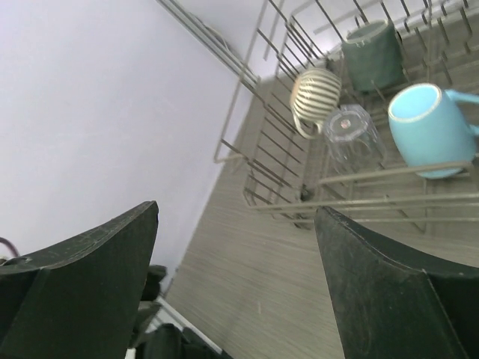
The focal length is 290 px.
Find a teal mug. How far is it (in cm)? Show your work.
Pixel: (371, 48)
Opposite edges: (366, 25), (382, 88)
Span in pixels = √((382 - 366)² + (88 - 25)²) = 65 px
True span ≈ 10.9 cm
Depth = focal length × true span / span in pixels = 290 × 10.9 / 65 = 48.6 cm
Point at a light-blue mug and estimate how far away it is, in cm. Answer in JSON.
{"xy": [432, 134], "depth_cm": 32.8}
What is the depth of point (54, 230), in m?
0.661
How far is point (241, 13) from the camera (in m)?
0.766
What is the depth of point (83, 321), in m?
0.080
